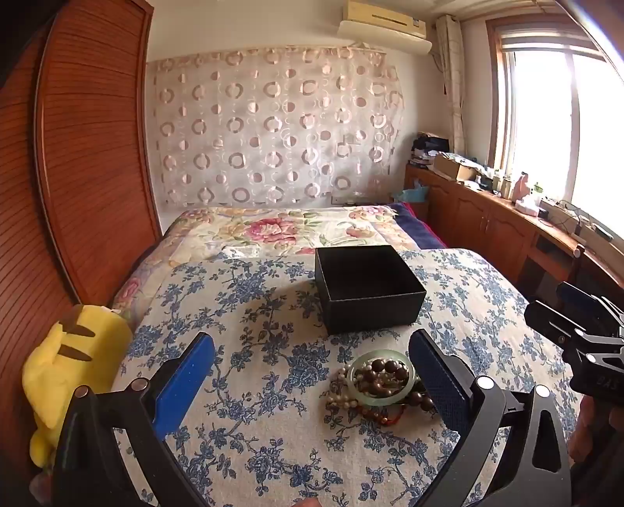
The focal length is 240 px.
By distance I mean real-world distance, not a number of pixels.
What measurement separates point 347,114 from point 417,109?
75.0 cm

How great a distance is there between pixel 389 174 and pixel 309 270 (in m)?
2.069

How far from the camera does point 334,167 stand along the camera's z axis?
2051 mm

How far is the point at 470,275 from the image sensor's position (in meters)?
0.405

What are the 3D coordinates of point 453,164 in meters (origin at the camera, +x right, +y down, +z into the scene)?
(1.089, -0.776, 1.490)

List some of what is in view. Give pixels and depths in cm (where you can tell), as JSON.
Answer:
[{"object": "wooden wardrobe", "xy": [85, 156]}, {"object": "bed", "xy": [249, 449], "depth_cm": 16.7}, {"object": "yellow plush toy", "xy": [74, 374]}]

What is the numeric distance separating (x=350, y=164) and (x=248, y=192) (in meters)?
0.959

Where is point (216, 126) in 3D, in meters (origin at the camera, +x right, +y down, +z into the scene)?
(-0.812, -1.185, 1.684)

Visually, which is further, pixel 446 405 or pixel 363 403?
pixel 363 403

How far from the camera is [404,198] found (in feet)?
5.900

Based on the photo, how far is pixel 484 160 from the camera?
4.964 feet

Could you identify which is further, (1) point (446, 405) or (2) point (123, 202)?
(2) point (123, 202)

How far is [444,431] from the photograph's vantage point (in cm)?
17.2

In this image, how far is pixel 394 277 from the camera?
1.205 ft

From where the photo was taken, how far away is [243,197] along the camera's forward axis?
2066 mm

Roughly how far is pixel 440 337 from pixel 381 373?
123 mm

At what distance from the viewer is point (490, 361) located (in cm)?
23.6

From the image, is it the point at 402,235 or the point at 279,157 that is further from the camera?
the point at 279,157
